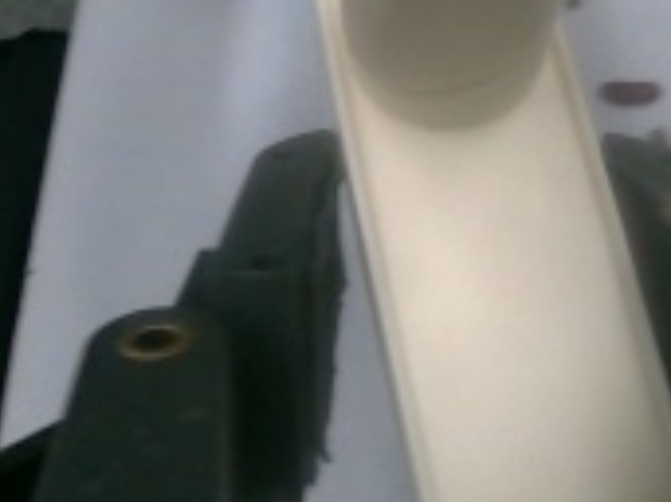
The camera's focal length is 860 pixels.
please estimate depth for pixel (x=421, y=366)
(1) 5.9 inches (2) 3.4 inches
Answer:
(2) 3.4 inches
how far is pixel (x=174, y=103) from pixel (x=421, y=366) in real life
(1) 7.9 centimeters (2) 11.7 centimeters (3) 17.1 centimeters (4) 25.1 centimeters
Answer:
(3) 17.1 centimeters
